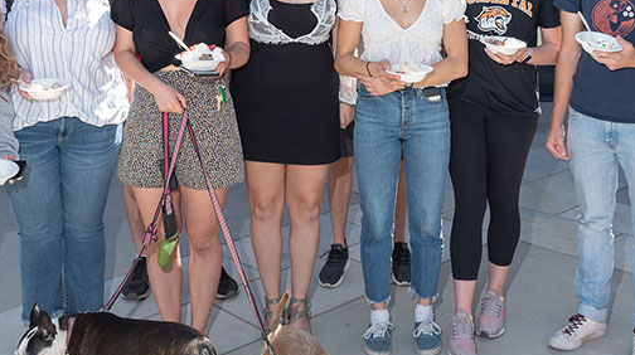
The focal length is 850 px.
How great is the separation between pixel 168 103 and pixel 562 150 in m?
1.85

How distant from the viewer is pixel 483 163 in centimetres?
380

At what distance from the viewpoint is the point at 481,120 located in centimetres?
378

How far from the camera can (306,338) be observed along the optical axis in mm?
3212

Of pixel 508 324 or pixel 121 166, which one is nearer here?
pixel 121 166

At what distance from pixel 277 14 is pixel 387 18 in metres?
0.47

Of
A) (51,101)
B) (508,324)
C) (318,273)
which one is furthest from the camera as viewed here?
(318,273)

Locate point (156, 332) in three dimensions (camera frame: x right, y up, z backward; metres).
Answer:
(-0.56, -0.54, -2.99)

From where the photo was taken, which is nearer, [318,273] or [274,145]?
[274,145]

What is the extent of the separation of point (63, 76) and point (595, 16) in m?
2.28

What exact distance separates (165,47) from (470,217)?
1553mm

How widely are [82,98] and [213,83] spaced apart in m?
0.54

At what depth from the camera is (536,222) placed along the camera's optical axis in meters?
5.73

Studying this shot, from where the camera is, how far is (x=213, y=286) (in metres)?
3.79

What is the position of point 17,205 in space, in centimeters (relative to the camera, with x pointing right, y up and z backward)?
(-123, -12, -351)

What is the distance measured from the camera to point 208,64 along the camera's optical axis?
3250mm

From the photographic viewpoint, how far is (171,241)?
135 inches

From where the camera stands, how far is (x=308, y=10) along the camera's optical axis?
3624mm

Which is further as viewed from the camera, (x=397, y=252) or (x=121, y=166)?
(x=397, y=252)

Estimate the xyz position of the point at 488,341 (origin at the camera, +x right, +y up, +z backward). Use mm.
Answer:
(807, -776, -4010)

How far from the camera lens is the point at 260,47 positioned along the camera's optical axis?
144 inches

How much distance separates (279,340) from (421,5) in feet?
5.08

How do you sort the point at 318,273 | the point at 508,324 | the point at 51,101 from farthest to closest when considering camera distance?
the point at 318,273
the point at 508,324
the point at 51,101
